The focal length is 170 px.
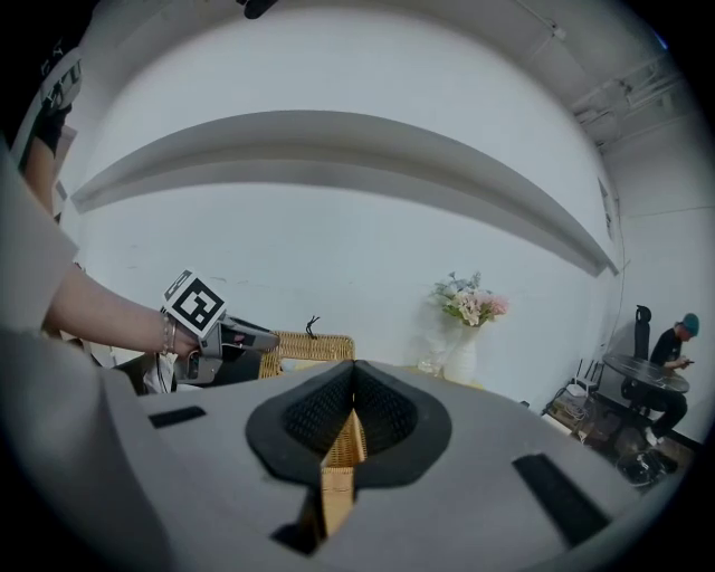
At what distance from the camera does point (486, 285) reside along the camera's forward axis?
580 millimetres

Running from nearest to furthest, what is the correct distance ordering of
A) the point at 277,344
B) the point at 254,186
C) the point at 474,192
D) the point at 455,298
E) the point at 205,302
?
the point at 205,302, the point at 277,344, the point at 455,298, the point at 254,186, the point at 474,192

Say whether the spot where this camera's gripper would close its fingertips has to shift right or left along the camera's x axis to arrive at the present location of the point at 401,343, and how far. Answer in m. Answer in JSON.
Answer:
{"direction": "right", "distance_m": 0.158}

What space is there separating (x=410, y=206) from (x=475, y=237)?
11.33 inches

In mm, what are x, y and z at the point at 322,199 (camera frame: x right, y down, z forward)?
(-117, -264, 505)

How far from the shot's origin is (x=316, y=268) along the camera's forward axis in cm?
51.8

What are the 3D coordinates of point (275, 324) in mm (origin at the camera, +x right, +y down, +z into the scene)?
(-276, 143, 516)

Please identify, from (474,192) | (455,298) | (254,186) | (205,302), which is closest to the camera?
(205,302)

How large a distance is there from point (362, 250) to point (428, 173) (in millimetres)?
383

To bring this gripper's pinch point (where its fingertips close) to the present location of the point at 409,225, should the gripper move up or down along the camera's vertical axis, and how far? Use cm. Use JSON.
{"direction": "up", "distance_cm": 24.2}

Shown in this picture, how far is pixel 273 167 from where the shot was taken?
1.576 feet

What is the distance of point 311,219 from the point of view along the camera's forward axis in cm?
50.6

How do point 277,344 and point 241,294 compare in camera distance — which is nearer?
point 277,344

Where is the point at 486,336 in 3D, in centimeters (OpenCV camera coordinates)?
(54.5, 23.7, 59.8)

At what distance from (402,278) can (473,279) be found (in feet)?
0.766

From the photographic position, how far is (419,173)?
1.725 feet

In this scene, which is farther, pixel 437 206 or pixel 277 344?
pixel 437 206

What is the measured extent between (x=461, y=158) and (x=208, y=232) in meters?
0.912

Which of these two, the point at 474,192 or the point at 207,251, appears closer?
the point at 207,251

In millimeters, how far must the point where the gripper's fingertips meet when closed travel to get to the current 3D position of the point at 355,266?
434

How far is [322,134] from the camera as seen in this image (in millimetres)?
428

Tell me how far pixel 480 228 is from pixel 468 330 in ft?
1.328

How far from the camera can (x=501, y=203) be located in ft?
1.860

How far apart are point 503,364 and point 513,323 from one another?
0.695ft

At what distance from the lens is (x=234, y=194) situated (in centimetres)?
47.5

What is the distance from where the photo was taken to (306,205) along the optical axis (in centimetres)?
50.2

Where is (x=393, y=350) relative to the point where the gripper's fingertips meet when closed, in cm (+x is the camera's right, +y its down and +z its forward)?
(13.0, 18.8, 45.2)
